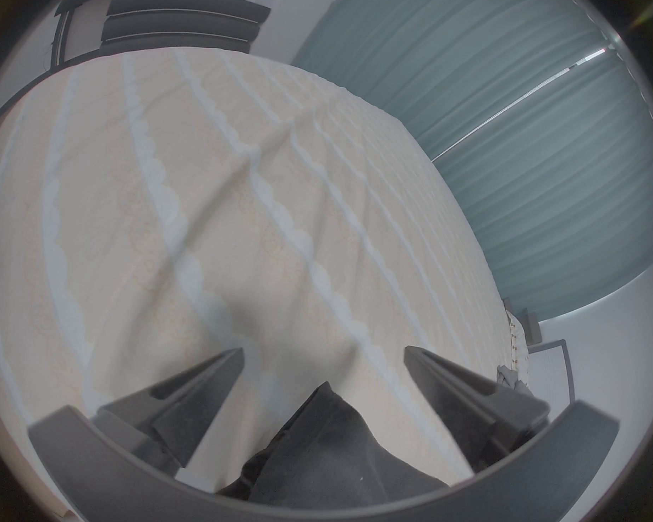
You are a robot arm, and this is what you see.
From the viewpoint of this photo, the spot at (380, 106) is 43 inches away.
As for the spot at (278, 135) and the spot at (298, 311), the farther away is the spot at (278, 135).
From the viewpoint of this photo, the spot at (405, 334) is 7 inches away.
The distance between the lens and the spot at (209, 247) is 4 inches.
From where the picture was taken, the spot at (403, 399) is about 6 inches away.
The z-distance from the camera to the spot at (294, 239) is 5 inches.
